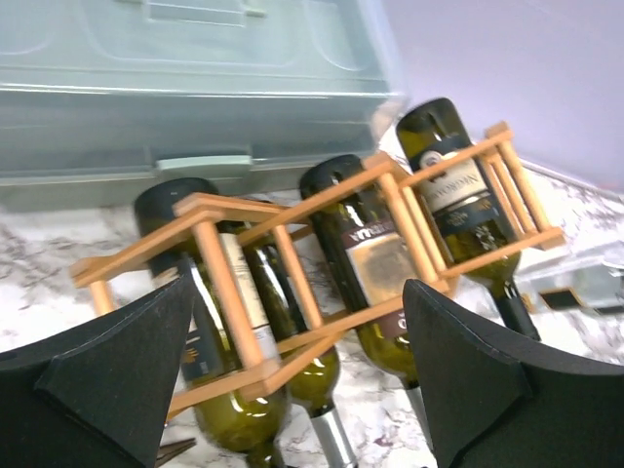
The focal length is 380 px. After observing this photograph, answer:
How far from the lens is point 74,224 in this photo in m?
0.43

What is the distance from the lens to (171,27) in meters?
0.31

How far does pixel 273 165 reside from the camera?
40.9cm

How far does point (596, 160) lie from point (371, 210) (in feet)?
2.08

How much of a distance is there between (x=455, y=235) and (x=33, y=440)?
0.41 meters

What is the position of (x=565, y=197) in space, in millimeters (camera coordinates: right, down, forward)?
(498, -82, 755)

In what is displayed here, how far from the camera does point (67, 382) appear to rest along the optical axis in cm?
7.4

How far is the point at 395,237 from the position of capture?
1.155ft

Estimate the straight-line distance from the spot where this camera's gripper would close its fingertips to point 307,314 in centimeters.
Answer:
18.5

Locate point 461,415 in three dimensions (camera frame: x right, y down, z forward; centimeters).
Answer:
(3.5, 4.3, 9.1)

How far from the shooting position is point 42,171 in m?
0.33

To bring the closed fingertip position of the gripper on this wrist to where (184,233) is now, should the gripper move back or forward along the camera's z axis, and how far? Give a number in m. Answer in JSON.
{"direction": "forward", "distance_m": 0.100}

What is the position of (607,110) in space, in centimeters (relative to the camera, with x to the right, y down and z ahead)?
(47.4, -20.7, 61.1)

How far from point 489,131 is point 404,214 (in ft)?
0.50

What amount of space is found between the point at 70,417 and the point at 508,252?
0.38m

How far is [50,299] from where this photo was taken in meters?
0.40

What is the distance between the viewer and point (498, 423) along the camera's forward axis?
7.3 centimetres

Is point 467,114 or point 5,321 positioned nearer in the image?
point 5,321

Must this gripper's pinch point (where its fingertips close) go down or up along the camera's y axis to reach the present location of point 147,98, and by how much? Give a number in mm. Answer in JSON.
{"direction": "up", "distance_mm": 126}

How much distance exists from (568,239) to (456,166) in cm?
46.4

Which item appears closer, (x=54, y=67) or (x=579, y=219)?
(x=54, y=67)

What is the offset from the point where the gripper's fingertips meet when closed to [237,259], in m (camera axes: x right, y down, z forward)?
(-0.047, -0.004, 0.116)

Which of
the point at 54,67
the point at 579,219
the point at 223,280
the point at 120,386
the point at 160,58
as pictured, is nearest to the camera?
the point at 120,386

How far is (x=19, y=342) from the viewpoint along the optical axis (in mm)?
381

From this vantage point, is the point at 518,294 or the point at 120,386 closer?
the point at 120,386

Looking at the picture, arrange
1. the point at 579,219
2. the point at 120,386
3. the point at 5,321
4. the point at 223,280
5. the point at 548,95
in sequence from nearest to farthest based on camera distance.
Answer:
the point at 120,386
the point at 223,280
the point at 5,321
the point at 548,95
the point at 579,219

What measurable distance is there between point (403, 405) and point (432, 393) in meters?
0.44
